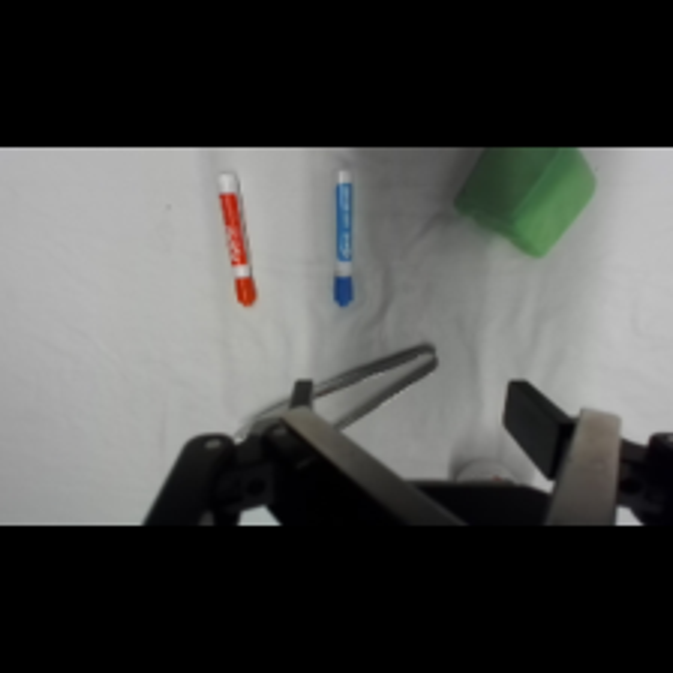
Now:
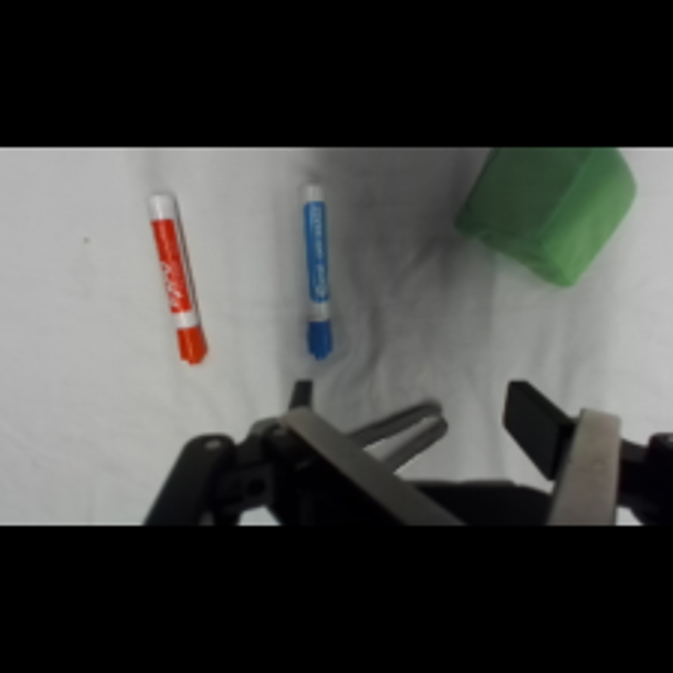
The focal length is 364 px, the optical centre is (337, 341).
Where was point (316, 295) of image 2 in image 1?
[342, 256]
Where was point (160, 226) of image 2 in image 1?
[226, 199]
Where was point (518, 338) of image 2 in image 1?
[498, 296]
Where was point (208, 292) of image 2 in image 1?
[260, 251]
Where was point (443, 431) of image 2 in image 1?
[434, 366]
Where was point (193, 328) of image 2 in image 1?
[247, 278]
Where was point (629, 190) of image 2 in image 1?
[590, 183]
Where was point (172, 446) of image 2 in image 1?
[227, 369]
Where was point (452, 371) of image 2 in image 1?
[445, 320]
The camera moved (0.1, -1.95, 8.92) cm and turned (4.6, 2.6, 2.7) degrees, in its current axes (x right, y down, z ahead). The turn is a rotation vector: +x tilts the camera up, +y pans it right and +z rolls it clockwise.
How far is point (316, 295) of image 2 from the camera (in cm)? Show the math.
In image 1: (342, 256)
Lens distortion: small
Corrected for the turn = (342, 256) rotated by (-4.6, -2.6, -2.7) degrees = (322, 287)
Parallax in y = 287 - 295 = -8 px, too small to triangulate
Depth ≈ 27.5 cm
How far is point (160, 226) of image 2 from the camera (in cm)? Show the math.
In image 1: (226, 199)
Lens distortion: small
Corrected for the turn = (226, 199) rotated by (-4.6, -2.6, -2.7) degrees = (205, 235)
Parallax in x = 205 - 160 = 45 px
Pixels from centre = 205 - 337 = -132 px
Depth = (focal length × move right - pixels from centre × move ahead) / parallax = (364 × 0.1 - (-132) × 8.92) / 45 = (36.4 - (-1177.44)) / 45 = 1213.84 / 45 = 27.0 cm
